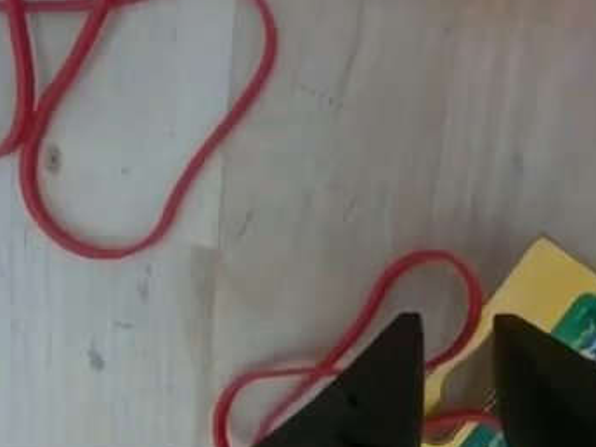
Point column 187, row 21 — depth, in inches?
5 inches
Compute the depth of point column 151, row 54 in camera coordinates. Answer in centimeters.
12 centimeters
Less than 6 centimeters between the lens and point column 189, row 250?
No
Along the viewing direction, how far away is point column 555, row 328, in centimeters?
12 centimeters
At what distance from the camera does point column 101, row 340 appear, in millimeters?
139 millimeters
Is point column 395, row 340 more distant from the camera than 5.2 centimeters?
Yes
